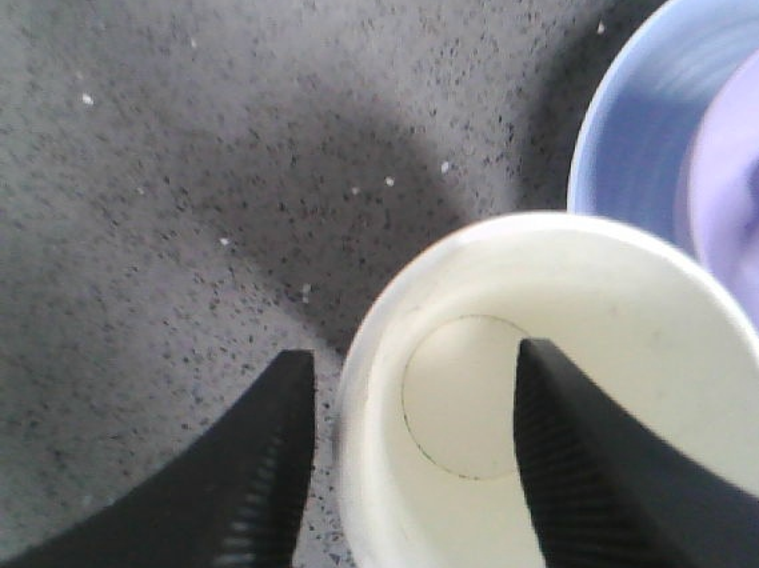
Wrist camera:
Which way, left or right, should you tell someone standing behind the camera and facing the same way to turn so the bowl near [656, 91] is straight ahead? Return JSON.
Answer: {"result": "right"}
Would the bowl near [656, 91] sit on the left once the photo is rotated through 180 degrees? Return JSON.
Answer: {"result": "yes"}
